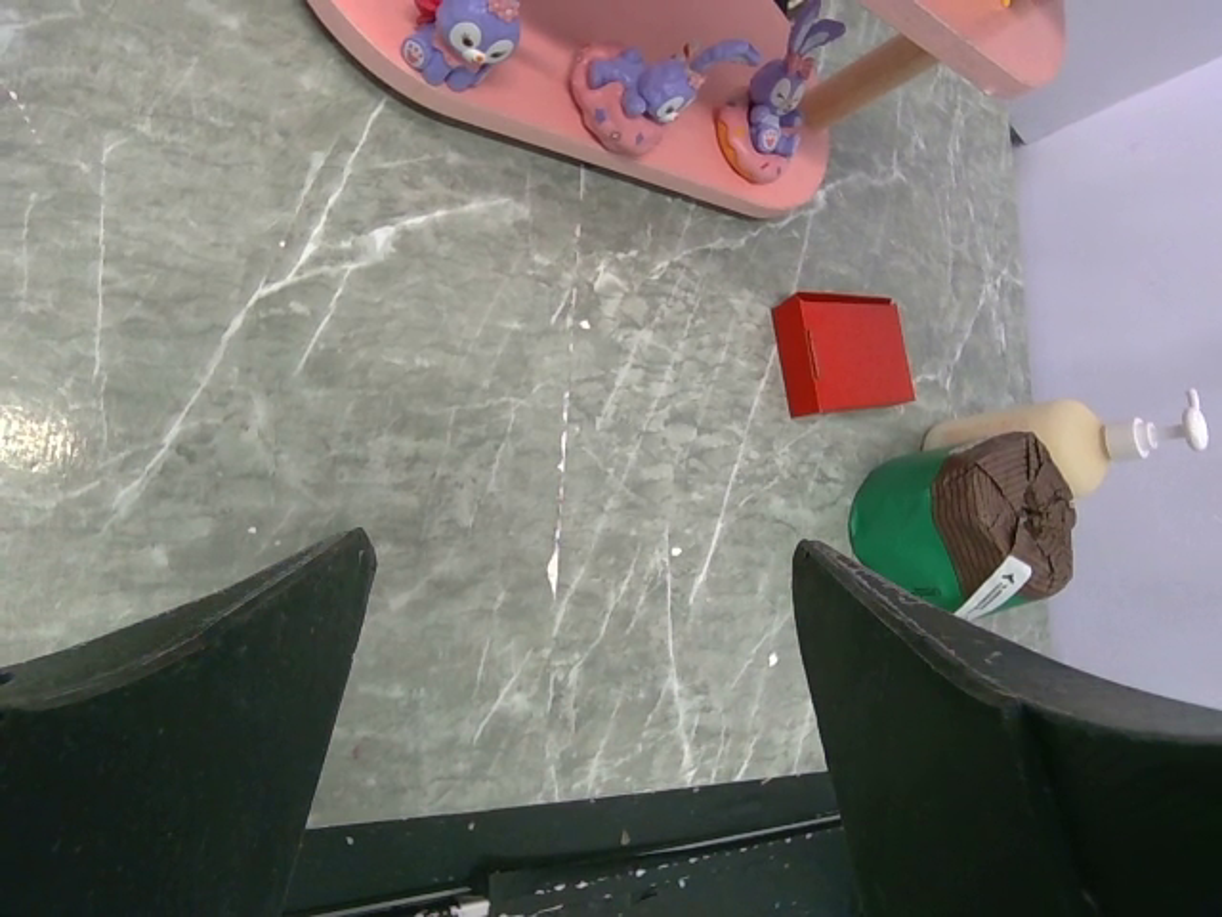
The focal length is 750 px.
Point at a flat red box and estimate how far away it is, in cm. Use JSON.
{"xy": [842, 354], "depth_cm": 53.8}
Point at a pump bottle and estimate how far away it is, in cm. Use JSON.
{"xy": [1051, 436], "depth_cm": 54.5}
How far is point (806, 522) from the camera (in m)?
0.525
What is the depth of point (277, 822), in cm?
11.0
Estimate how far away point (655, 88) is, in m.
0.381
